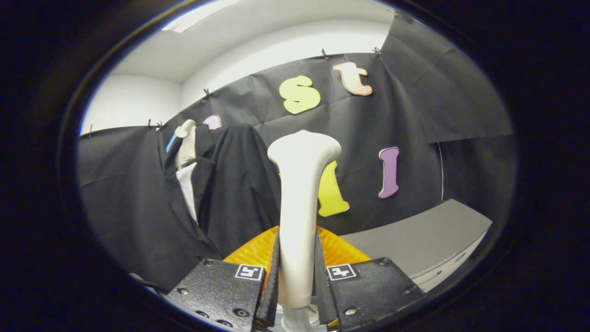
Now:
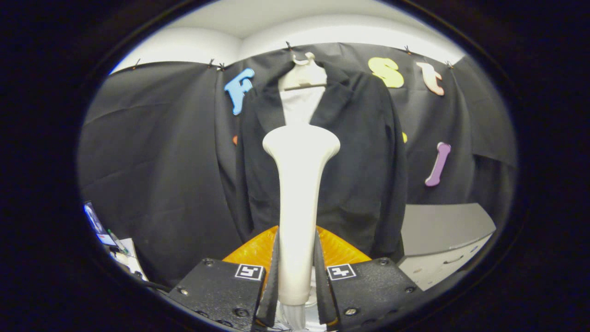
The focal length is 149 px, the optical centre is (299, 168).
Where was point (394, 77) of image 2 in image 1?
[309, 96]
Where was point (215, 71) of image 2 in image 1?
[155, 132]
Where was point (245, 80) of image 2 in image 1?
hidden
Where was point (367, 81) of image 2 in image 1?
[229, 141]
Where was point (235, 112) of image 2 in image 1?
hidden
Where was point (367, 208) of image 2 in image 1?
hidden
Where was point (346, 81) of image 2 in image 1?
[209, 152]
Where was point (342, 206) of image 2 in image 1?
hidden
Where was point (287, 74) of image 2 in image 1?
[178, 150]
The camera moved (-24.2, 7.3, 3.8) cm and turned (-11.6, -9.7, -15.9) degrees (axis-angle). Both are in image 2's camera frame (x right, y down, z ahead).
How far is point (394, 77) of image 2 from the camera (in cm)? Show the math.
Same point in image 1: (309, 96)
Lens distortion: too large to triangulate
Depth by eye ≈ 53.2 cm
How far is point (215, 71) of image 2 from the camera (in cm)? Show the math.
Same point in image 1: (155, 132)
Lens distortion: too large to triangulate
Depth by eye ≈ 74.8 cm
